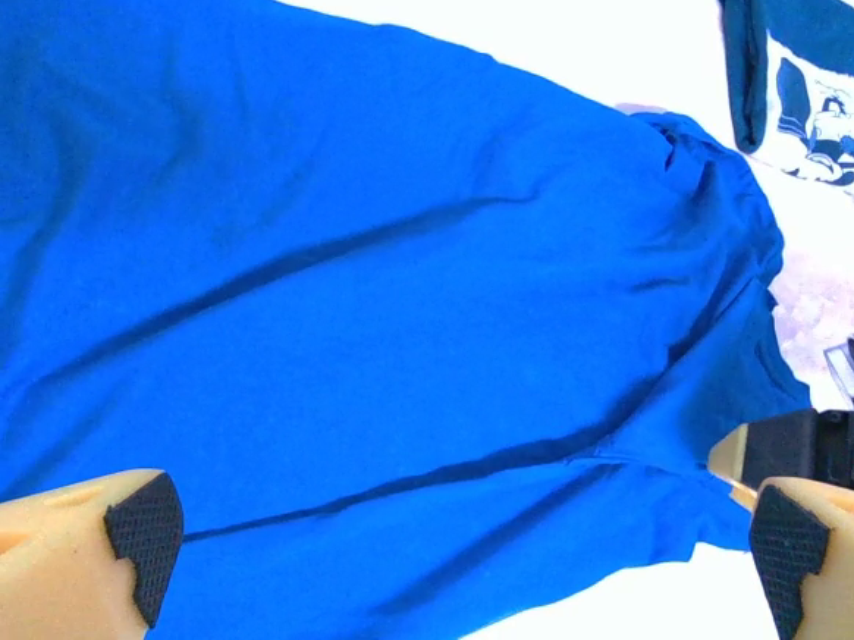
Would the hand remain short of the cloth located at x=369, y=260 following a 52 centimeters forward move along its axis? no
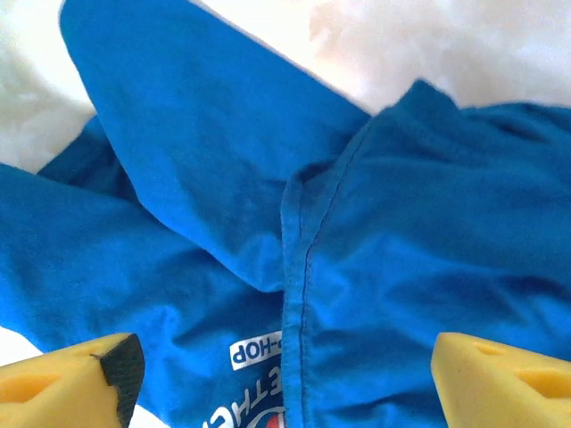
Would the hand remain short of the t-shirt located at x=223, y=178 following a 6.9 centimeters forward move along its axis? yes
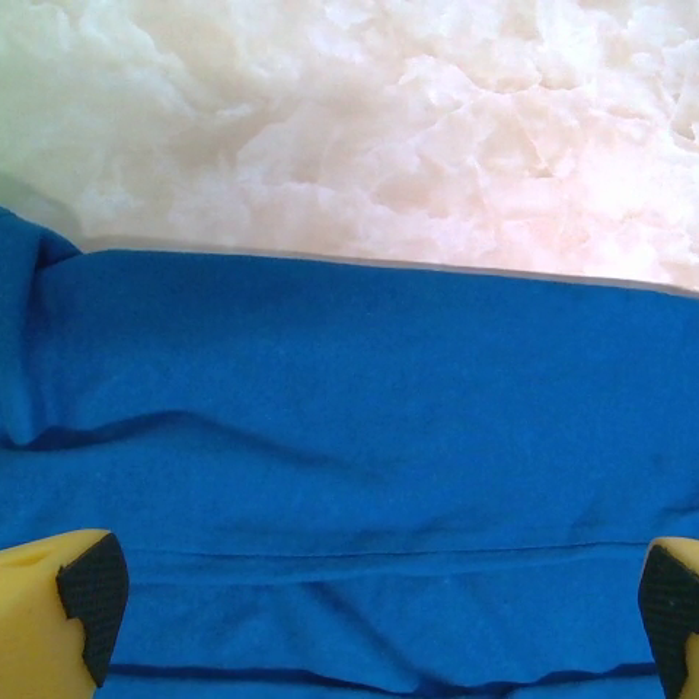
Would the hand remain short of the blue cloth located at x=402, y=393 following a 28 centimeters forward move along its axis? no
